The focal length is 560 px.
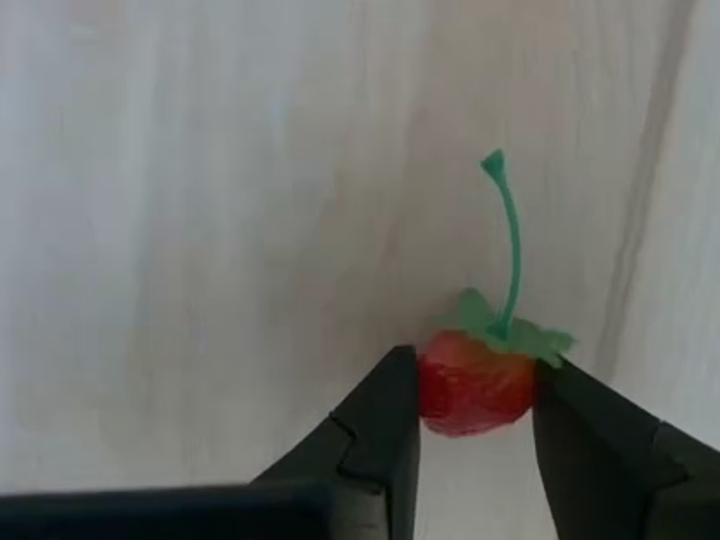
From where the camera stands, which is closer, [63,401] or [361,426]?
[361,426]

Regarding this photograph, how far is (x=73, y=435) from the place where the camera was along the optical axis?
11.3 cm

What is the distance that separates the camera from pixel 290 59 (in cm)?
10.4

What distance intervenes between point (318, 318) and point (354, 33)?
54 millimetres

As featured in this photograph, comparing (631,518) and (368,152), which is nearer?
(631,518)

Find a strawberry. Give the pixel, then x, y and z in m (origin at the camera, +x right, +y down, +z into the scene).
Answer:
(477, 382), at (0.020, 0.019, 0.093)

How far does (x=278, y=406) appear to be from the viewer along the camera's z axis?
11.4 centimetres

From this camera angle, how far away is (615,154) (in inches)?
4.26

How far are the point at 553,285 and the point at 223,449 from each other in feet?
0.245

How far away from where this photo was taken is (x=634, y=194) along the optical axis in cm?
11.0

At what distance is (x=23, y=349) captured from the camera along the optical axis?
111mm

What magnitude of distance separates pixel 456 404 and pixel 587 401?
0.023 metres

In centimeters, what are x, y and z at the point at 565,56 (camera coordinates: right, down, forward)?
(4.0, -4.2, 10.5)

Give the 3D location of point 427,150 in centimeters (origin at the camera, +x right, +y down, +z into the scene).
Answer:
(1.3, -2.3, 10.7)

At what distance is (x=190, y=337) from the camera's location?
0.365ft

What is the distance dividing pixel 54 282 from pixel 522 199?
0.291 feet

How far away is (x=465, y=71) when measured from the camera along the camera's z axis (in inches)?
4.14
